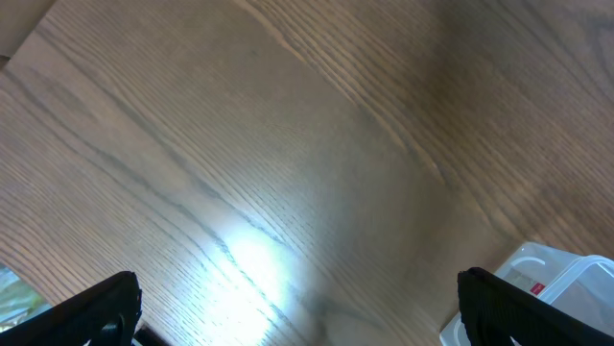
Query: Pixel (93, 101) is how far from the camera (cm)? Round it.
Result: About 39cm.
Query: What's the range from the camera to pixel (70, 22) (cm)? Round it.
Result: About 39cm.
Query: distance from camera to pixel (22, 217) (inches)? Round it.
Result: About 16in.
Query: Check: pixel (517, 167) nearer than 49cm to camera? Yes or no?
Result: Yes.
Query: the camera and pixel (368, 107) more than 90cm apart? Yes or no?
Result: No.
